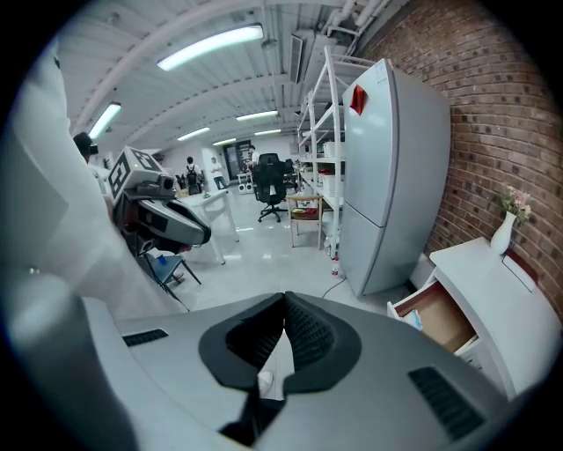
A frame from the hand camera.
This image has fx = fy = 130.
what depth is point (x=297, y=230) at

227.1cm

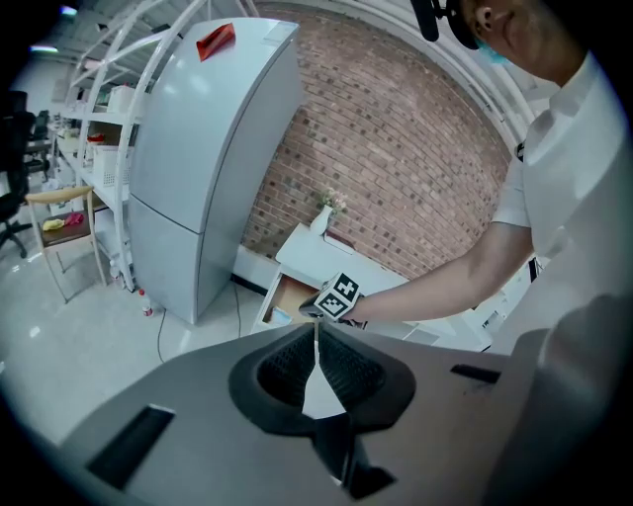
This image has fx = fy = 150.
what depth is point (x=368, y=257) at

135.0cm

